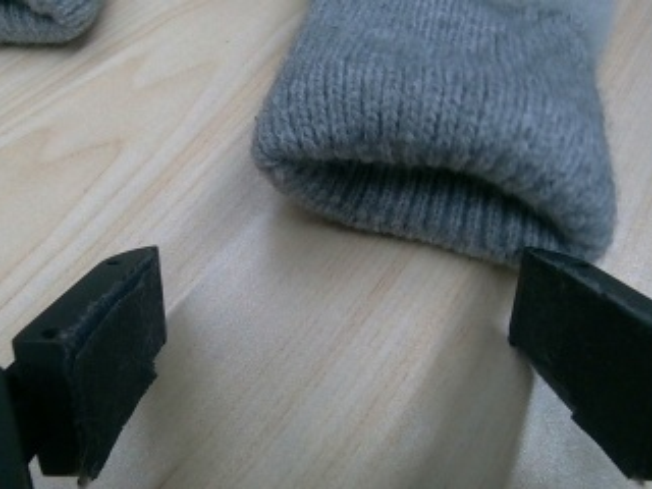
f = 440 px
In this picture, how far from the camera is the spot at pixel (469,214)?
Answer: 9.9 cm.
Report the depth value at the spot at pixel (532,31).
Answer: 10.7 cm.
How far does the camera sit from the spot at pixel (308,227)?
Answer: 12.0 cm.
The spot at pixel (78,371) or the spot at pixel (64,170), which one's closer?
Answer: The spot at pixel (78,371).
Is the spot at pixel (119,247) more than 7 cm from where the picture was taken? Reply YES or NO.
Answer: YES.
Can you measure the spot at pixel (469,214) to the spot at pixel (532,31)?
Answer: 4.8 cm.
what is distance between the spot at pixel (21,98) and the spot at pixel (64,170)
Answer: 3.5 cm.
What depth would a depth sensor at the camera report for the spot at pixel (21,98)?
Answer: 13.6 cm.
